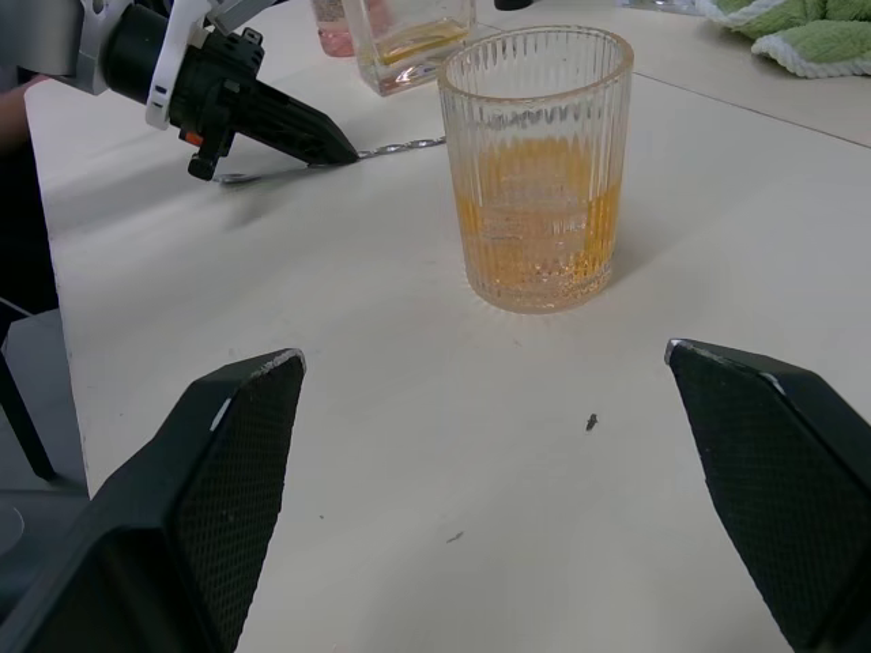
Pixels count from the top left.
Would the centre of the photo get closer to the green cloth at pixel (x=814, y=37) if the green cloth at pixel (x=814, y=37) were nudged slightly leftward? yes
Assuming grippers parked at each side edge of the image and the closer one picks things up, will the left gripper pick up the green cloth at pixel (x=814, y=37)? no
